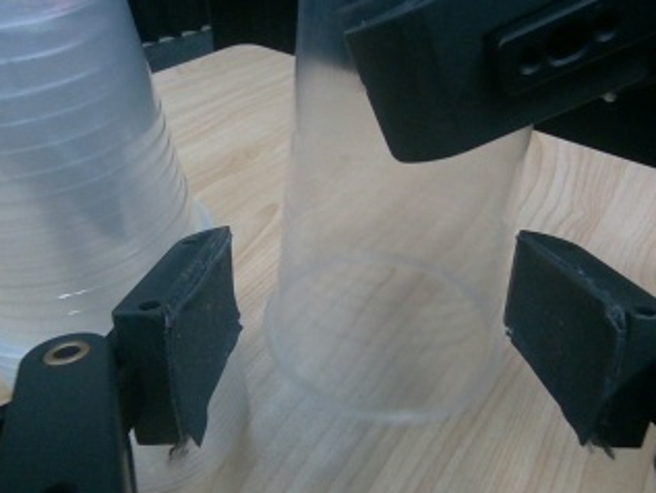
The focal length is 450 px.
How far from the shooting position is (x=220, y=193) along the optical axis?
0.310 meters

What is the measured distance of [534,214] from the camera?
301 mm

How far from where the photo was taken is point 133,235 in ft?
0.342

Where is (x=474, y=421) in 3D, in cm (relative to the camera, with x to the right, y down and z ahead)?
(6.3, 7.5, 19.0)

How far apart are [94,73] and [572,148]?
38.5 cm

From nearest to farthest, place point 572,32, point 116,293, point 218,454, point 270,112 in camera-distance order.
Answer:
point 572,32 → point 116,293 → point 218,454 → point 270,112

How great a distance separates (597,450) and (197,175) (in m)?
0.285

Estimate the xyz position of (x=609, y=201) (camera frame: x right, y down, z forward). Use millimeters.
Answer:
(199, -32, 315)

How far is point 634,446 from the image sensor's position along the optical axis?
0.247 feet

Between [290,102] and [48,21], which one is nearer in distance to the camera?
[48,21]

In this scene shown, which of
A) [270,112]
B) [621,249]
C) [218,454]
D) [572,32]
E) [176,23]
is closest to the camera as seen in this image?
[572,32]

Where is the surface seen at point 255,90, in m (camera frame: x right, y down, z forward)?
(-0.071, -0.153, 0.440)

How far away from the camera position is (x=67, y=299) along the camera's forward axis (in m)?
0.102

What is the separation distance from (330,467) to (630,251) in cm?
22.8

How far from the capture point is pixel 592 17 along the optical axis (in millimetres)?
61

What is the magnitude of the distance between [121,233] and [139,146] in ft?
0.066

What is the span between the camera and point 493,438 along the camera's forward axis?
0.185 metres

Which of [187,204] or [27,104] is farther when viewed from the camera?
[187,204]

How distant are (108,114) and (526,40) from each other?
76 millimetres

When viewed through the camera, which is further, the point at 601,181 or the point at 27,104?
the point at 601,181

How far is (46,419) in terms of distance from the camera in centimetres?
5.3

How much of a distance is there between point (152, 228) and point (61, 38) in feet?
0.143

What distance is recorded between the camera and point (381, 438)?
0.605 feet
